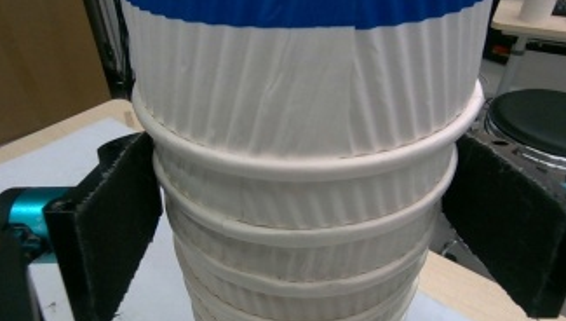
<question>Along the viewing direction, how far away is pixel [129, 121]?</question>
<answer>Roughly 26.5 in</answer>
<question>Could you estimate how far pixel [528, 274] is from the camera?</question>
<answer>Roughly 3.1 in</answer>
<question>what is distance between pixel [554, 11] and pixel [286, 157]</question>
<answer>Roughly 54.1 in</answer>
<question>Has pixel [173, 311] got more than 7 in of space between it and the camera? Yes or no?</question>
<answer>Yes</answer>
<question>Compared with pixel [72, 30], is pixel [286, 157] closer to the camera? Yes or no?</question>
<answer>Yes</answer>
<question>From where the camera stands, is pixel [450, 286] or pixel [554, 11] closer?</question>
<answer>Pixel [450, 286]</answer>
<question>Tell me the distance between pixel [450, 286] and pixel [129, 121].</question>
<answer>Roughly 22.3 in</answer>
